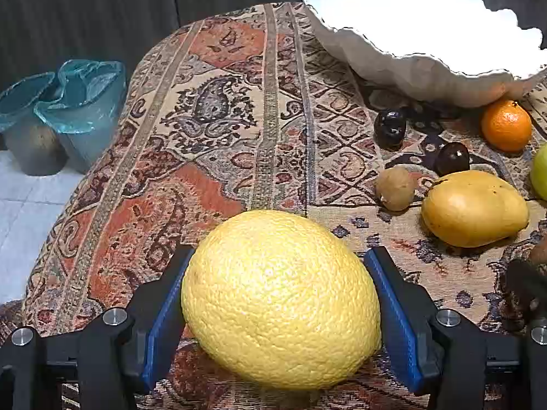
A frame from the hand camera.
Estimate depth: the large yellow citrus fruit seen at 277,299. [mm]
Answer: Estimated at 76 mm.
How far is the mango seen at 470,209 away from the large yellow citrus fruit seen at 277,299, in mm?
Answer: 133 mm
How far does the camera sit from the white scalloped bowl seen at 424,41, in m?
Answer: I'd say 0.383 m.
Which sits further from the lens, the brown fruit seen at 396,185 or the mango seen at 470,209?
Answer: The brown fruit.
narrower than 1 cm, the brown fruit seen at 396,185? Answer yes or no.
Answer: No
